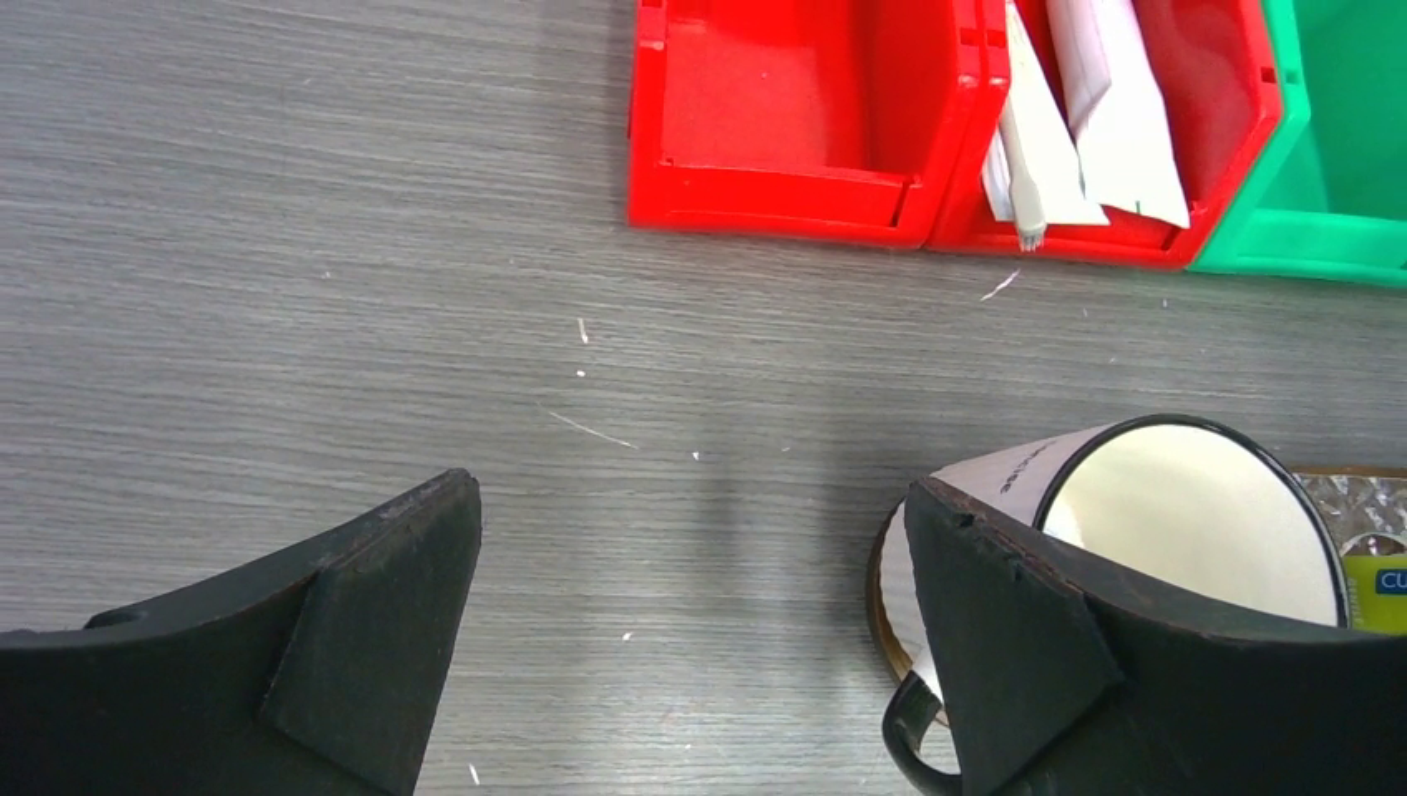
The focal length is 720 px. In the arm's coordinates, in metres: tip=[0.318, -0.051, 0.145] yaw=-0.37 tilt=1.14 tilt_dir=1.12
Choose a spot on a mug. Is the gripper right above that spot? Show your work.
Mug: pixel (1155, 490)
Spot straight below the gripper: (641, 537)
Gap right in the picture: about 0.141 m
Gap up in the picture: about 0.007 m
Picture right, in the arm's axes = (cos(yaw), sin(yaw)) = (cos(-0.37), sin(-0.37)) = (0.932, -0.362)
Picture up, in the arm's axes = (-sin(yaw), cos(yaw)) = (0.362, 0.932)
Move = gap right * picture right + gap up * picture up = 0.141 * (0.932, -0.362) + 0.007 * (0.362, 0.932) = (0.134, -0.045) m
New position = tip + move = (0.318, -0.051) + (0.134, -0.045) = (0.452, -0.096) m
Distance to move = sqrt(0.134^2 + (-0.045)^2) = 0.141 m
Lined up (within 0.02 m)? 0.141 >= 0.02, so no
